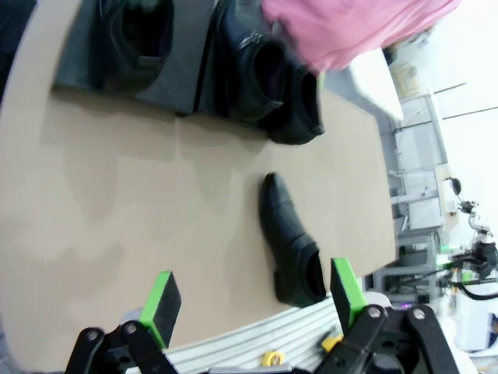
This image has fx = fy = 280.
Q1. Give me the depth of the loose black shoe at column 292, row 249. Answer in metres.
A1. 0.502 m

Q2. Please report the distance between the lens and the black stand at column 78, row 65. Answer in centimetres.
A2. 29.0 cm

